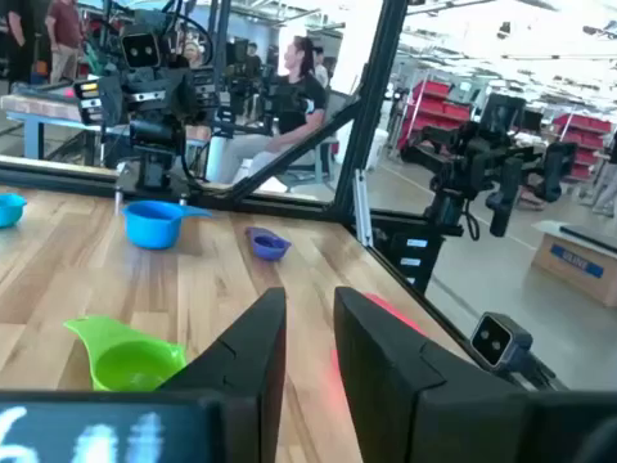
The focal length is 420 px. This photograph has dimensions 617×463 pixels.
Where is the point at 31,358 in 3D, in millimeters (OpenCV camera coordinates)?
(-224, 102, 316)

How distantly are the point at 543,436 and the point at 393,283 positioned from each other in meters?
0.590

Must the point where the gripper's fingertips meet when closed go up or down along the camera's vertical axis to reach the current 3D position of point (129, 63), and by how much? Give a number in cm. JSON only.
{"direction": "up", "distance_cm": 23.9}

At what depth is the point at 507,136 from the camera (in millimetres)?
808

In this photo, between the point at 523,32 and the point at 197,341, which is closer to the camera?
the point at 197,341

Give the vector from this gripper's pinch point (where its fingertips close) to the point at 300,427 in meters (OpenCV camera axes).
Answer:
(-0.008, 0.130, 0.207)

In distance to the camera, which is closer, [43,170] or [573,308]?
[43,170]

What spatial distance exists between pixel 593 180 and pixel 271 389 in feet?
16.857

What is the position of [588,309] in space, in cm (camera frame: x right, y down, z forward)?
(202.1, 56.6, 315.5)

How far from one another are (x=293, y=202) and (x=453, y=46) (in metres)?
4.281

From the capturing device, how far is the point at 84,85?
51.7cm

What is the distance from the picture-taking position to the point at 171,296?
450mm

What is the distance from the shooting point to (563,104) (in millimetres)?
4316

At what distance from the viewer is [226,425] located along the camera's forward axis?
35 millimetres

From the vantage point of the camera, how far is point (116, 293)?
42.8 centimetres

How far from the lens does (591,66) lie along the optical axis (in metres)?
4.215

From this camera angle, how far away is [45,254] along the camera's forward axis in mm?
471

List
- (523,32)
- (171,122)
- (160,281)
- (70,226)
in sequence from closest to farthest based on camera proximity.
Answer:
(160,281) → (70,226) → (171,122) → (523,32)

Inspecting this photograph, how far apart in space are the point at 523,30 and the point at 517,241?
6.861ft

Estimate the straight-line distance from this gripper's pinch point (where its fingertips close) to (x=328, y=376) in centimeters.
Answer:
29.7

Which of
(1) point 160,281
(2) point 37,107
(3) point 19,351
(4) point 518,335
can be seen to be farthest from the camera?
(2) point 37,107

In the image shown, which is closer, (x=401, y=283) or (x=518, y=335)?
(x=518, y=335)

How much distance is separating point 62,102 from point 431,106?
11.948 ft

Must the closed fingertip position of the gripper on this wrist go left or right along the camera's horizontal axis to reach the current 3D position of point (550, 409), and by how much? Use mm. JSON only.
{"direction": "right", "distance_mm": 20}

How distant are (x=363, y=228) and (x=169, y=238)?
361mm

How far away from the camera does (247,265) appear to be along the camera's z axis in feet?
1.852

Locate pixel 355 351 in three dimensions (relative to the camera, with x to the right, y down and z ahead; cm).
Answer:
(0.9, 2.5, 8.6)
